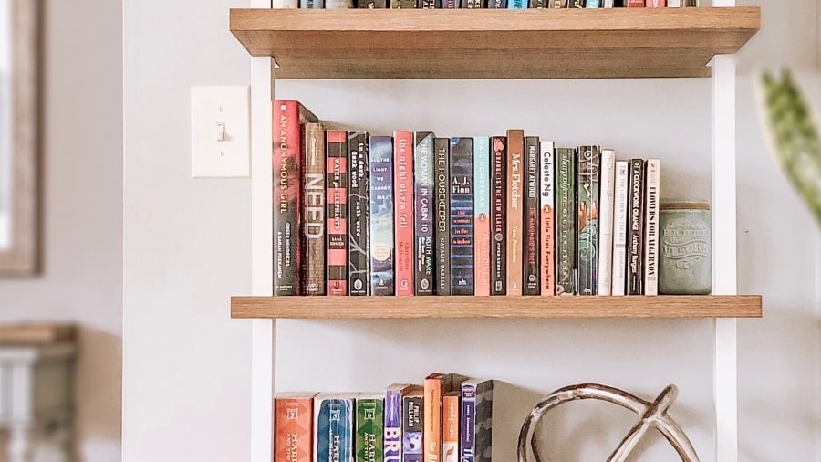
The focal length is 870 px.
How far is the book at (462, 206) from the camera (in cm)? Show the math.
Edge pixels: (461, 137), (461, 295)
Physical size ≈ 18.8 cm
Size in the image = 295 − 137 = 158 px
Depth = focal length × physical size / size in the image = 870 × 18.8 / 158 = 103.5 cm
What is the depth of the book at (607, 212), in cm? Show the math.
Edge pixels: (607, 148), (605, 295)
Physical size ≈ 17.7 cm
Size in the image = √((607 − 605)² + (295 − 148)²) = 147 px
Depth = focal length × physical size / size in the image = 870 × 17.7 / 147 = 104.8 cm
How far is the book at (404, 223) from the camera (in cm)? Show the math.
Edge pixels: (405, 130), (404, 296)
Physical size ≈ 19.8 cm
Size in the image = √((405 − 404)² + (296 − 130)²) = 166 px
Depth = focal length × physical size / size in the image = 870 × 19.8 / 166 = 103.8 cm
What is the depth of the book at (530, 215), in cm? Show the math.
Edge pixels: (531, 136), (530, 295)
Physical size ≈ 19.1 cm
Size in the image = √((531 − 530)² + (295 − 136)²) = 159 px
Depth = focal length × physical size / size in the image = 870 × 19.1 / 159 = 104.5 cm
